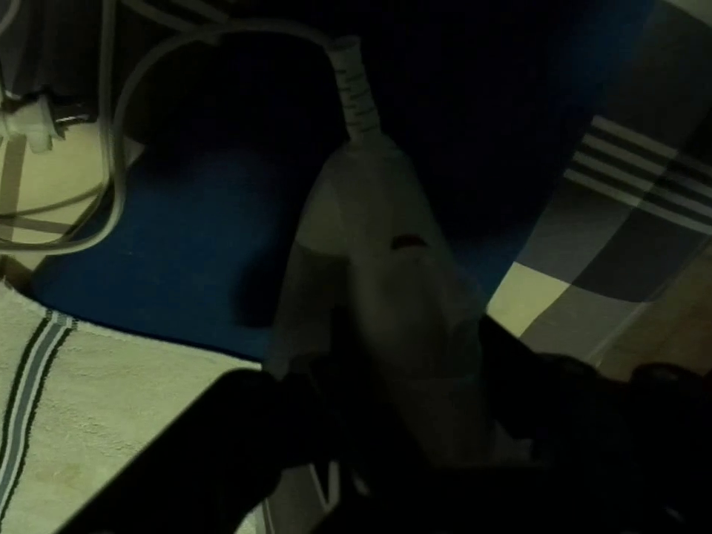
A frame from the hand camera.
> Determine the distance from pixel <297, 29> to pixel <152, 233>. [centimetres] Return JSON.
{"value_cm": 12.9}
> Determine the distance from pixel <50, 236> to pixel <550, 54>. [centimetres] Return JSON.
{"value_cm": 27.7}
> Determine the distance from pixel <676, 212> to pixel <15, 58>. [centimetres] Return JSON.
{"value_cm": 37.0}
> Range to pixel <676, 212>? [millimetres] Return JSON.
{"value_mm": 346}
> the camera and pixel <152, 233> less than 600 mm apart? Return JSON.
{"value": true}
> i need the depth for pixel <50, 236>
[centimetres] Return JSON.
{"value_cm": 29.2}
